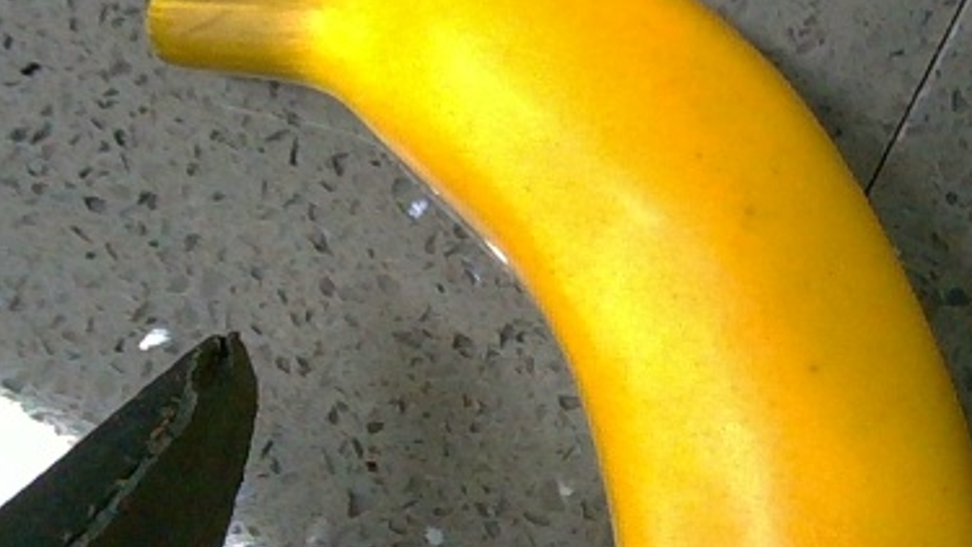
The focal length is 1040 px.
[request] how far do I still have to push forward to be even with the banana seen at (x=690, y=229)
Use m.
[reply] 0.008 m.
